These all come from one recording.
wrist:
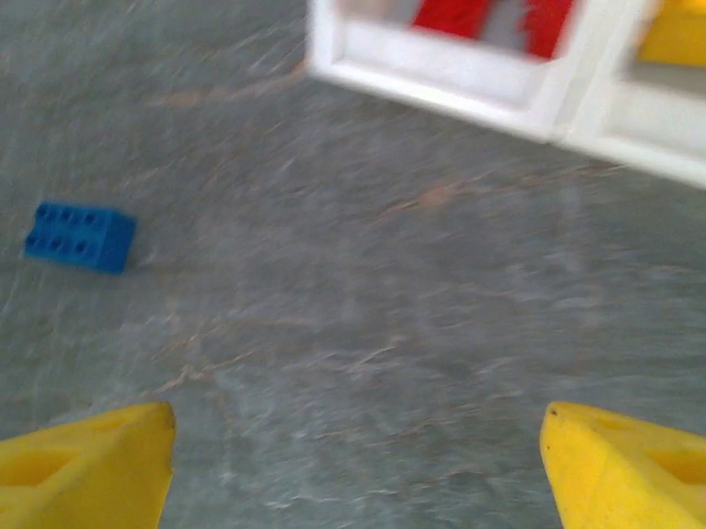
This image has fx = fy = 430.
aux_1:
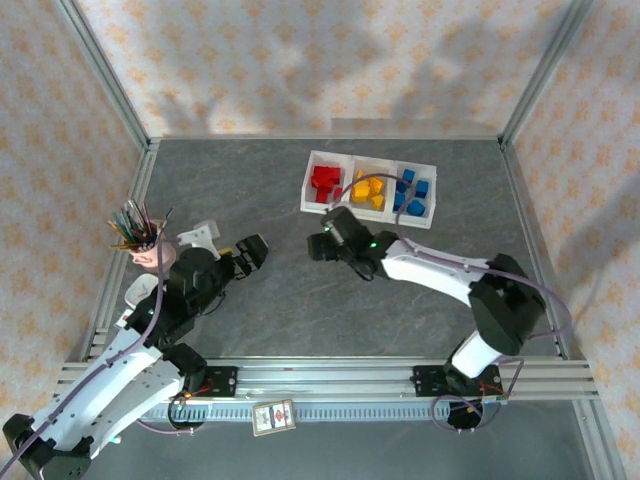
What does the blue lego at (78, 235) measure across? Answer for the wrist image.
Something like 3 centimeters.

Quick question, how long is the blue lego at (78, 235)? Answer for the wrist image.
close to 5 centimeters

